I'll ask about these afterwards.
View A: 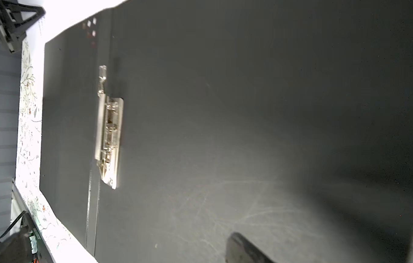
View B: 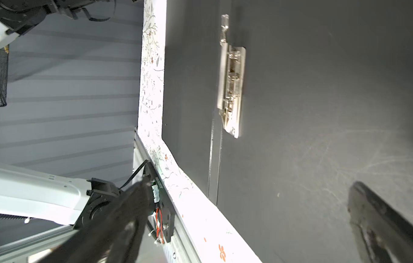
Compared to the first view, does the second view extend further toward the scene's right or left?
left
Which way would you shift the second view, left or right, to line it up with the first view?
left
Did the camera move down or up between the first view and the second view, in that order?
down
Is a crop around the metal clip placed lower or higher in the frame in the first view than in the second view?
lower
